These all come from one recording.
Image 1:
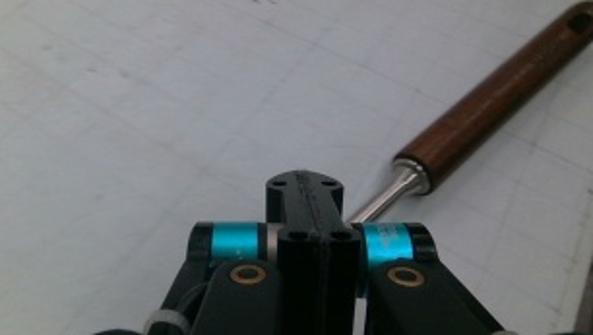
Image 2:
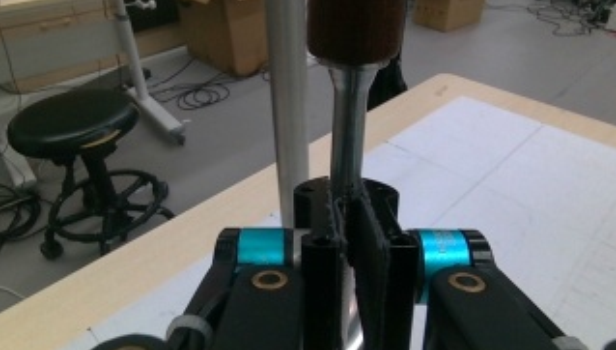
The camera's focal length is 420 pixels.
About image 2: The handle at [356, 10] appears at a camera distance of 0.08 m.
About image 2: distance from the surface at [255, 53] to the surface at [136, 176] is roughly 1.13 m
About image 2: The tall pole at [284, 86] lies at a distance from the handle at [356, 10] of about 0.11 m.
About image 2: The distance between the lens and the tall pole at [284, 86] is 0.19 m.
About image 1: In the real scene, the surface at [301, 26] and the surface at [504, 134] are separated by 0.10 m, point to point.
